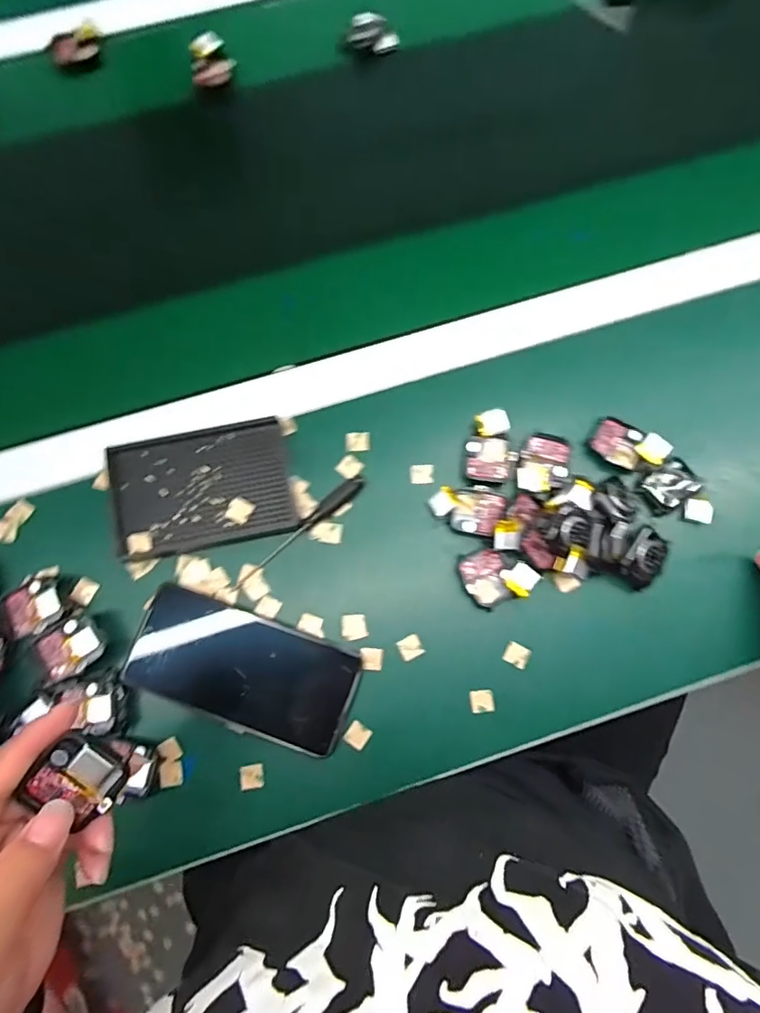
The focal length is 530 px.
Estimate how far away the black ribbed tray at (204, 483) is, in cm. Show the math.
Opposite edges: (111, 507), (289, 472)
Real size parallel to the image plane ≈ 14.2 cm
Size in the image = √((289 - 111)² + (507 - 472)²) = 181 px
Distance = focal length × real size / size in the image = 530 × 14.2 / 181 = 41.6 cm
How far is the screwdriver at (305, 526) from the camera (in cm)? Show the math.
Opposite edges: (235, 592), (363, 477)
Real size parallel to the image plane ≈ 13.4 cm
Size in the image = √((363 - 235)² + (592 - 477)²) = 172 px
Distance = focal length × real size / size in the image = 530 × 13.4 / 172 = 41.3 cm
